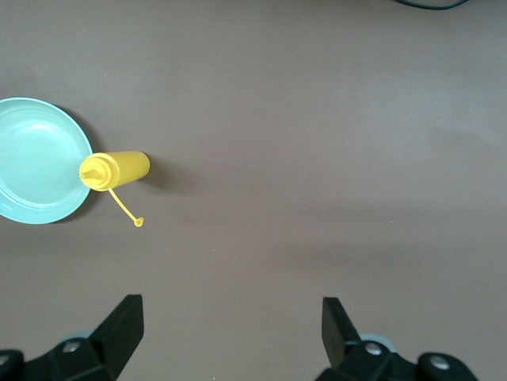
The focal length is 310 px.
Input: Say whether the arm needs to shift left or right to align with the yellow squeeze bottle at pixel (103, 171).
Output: Pretty sure it's left.
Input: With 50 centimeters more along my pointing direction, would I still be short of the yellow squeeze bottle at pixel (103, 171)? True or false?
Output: False
